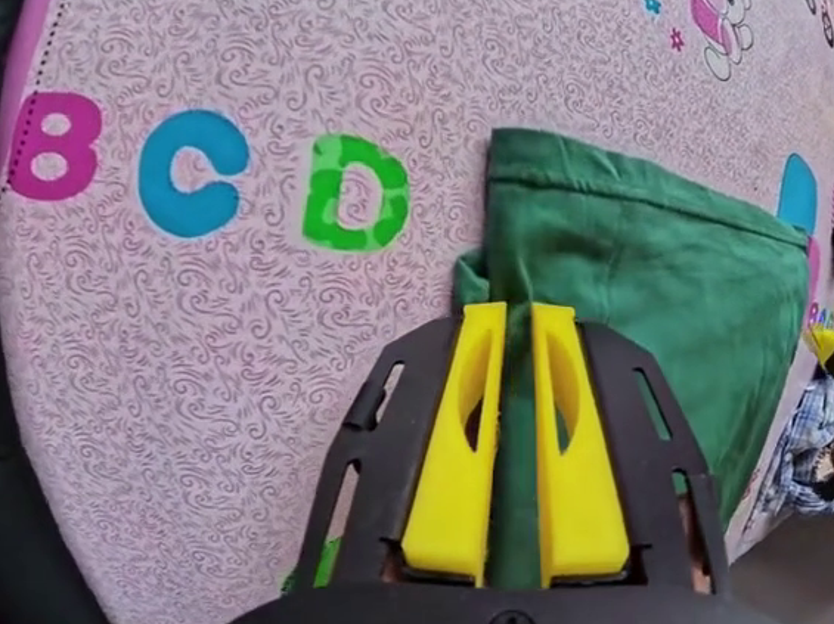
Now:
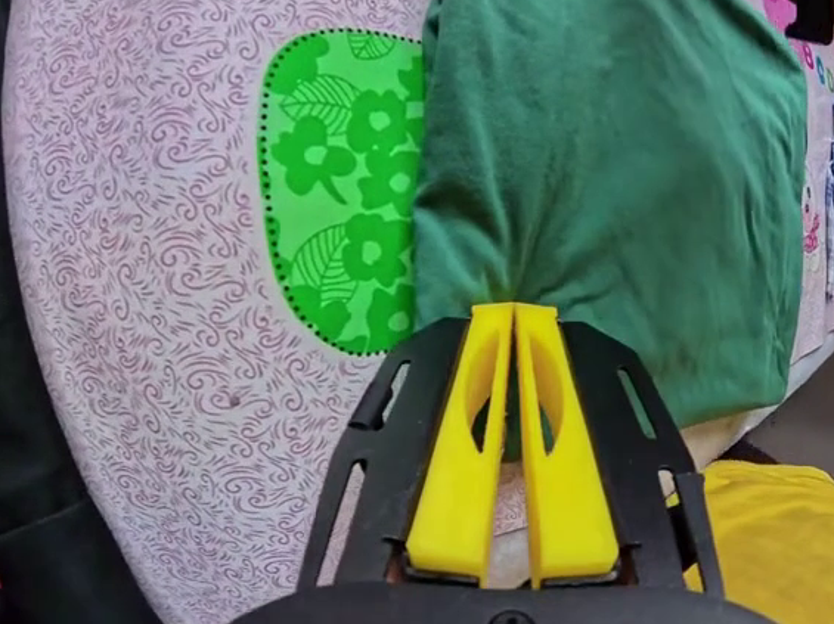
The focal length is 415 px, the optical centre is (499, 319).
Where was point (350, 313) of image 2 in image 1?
out of view
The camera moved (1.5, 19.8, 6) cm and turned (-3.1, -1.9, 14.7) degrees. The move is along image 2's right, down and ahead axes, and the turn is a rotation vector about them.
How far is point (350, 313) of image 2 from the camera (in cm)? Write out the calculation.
In image 1: out of view, so can't triangulate
Estimated depth ≈ 13.4 cm
